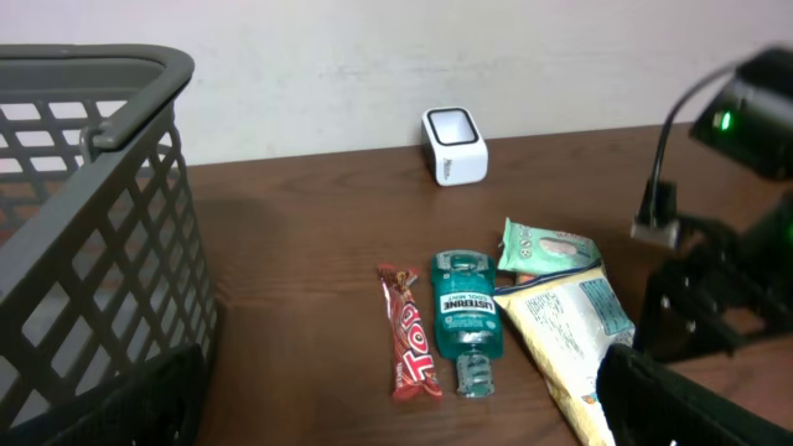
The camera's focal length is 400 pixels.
From the hand camera's perspective, the red wrapper located at 416,378 is offset from the gripper centerline by 22.0 cm down.
From the hand camera's perspective, the grey basket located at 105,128 is offset from the gripper centerline by 2.6 cm up.
The approach depth from the fingertips to the red wrapper located at 416,378 is about 20.0 cm.
In the gripper's forward direction, the gap from the tips to the grey basket measures 13.5 cm.
The teal bottle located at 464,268 lies to the gripper's right.
Along the tool axis, the teal bottle sits beyond the tool tip by 32.2 cm.
The approach-axis offset between the TCP and the white packet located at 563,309 is 24.6 cm.
Horizontally, the grey basket is offset from the gripper to the left.
